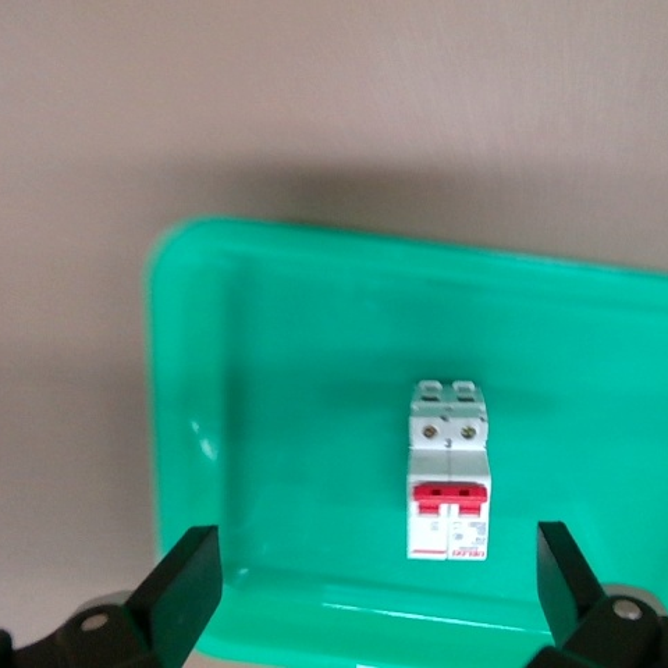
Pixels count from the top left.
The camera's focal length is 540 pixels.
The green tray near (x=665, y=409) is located 18.6 centimetres from the end effector's fingertips.
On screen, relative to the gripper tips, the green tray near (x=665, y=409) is higher.
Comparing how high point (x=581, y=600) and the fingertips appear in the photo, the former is lower.
